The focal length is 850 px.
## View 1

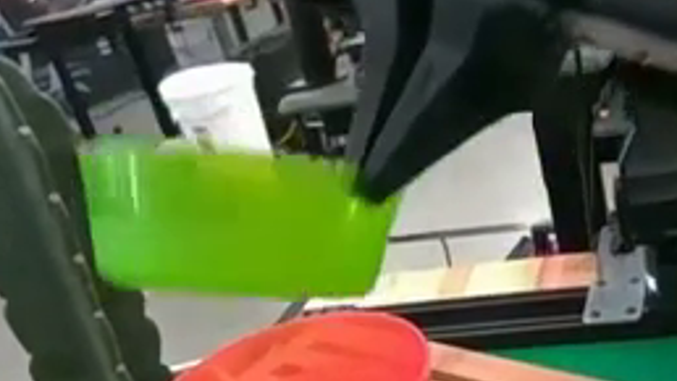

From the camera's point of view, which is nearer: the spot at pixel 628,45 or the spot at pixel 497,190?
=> spot at pixel 628,45
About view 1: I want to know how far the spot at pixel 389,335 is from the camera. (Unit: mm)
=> 372
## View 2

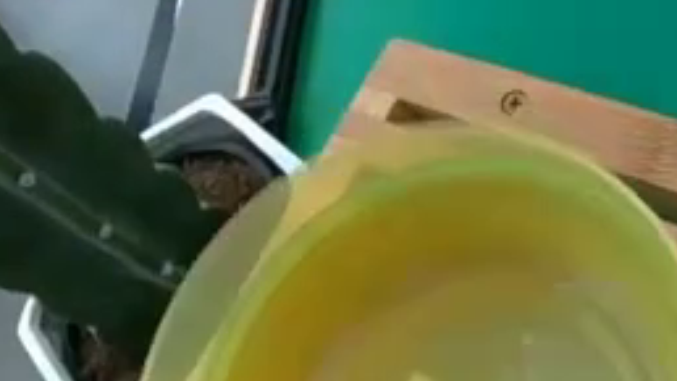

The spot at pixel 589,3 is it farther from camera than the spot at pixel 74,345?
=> yes
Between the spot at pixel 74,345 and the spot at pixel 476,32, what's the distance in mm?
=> 277
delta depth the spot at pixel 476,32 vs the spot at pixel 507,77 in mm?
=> 237
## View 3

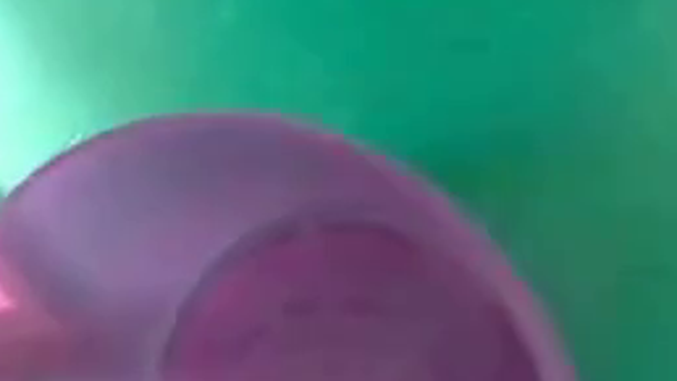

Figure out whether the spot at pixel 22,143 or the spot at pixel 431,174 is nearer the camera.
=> spot at pixel 431,174
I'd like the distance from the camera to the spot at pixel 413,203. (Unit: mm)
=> 166
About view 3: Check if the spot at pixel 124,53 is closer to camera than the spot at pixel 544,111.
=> no
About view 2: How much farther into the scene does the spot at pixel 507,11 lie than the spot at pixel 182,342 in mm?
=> 288
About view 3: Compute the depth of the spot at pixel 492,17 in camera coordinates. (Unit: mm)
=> 170
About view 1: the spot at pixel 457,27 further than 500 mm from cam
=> no
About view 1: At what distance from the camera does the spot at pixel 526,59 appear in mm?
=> 290
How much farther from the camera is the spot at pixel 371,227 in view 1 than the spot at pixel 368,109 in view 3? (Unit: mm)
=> 118
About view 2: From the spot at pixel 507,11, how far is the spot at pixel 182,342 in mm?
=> 346
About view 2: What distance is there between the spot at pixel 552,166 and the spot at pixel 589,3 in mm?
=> 326
